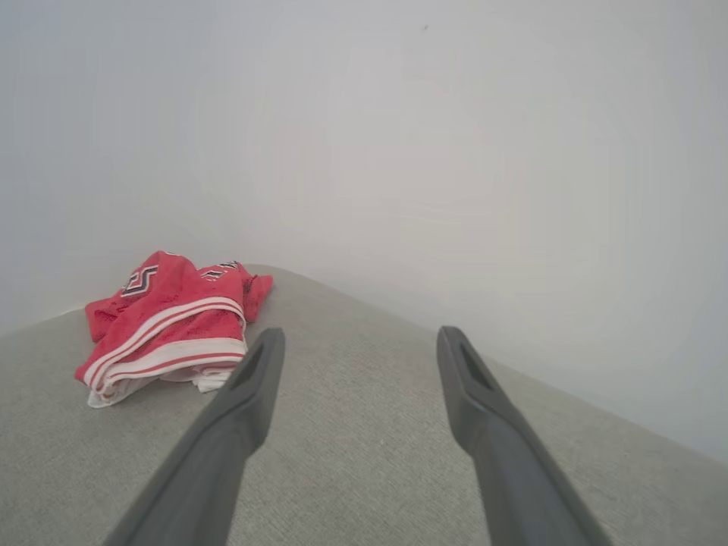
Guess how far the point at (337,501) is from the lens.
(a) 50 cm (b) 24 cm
b
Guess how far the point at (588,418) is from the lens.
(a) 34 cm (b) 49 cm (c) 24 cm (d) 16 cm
a
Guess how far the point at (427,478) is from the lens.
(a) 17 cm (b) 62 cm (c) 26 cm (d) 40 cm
c
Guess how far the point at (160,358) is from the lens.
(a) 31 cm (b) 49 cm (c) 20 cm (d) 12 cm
a
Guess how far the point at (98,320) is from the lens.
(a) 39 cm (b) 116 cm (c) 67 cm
a
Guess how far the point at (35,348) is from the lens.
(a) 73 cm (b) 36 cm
b
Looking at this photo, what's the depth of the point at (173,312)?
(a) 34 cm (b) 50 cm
a
